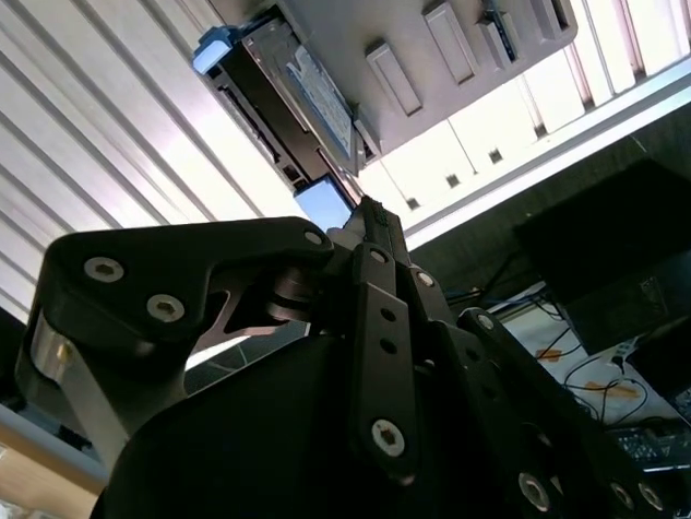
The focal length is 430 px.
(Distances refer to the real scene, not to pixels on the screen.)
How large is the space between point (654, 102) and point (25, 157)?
0.514 m

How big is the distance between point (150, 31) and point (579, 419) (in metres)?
0.352

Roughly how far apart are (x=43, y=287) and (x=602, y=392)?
6.086 feet

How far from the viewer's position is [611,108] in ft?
1.111

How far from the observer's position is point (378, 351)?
0.268 feet

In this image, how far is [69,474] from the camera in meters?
0.669

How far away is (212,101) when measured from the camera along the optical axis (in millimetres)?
336

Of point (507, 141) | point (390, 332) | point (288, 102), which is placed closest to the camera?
point (390, 332)

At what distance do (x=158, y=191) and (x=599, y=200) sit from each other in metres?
1.185

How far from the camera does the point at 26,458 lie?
643 mm

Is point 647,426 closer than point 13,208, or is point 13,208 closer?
point 13,208

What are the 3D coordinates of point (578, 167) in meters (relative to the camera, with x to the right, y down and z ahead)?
(0.654, -0.258, 1.207)

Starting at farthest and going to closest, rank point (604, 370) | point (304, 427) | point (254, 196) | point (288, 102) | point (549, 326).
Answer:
point (604, 370), point (549, 326), point (254, 196), point (288, 102), point (304, 427)

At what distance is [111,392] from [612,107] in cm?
39.3

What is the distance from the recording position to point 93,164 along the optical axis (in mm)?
363

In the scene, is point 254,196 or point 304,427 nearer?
point 304,427

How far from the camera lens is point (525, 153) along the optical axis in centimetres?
36.0

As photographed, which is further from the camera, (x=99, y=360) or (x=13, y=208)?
(x=13, y=208)

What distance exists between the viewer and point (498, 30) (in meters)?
0.282

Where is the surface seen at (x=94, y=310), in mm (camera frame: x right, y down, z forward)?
(-40, 8, 68)

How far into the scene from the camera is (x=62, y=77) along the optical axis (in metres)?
0.325

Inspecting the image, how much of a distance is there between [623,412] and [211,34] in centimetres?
195.2

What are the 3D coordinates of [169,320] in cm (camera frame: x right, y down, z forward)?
(-3.0, 1.0, 7.2)
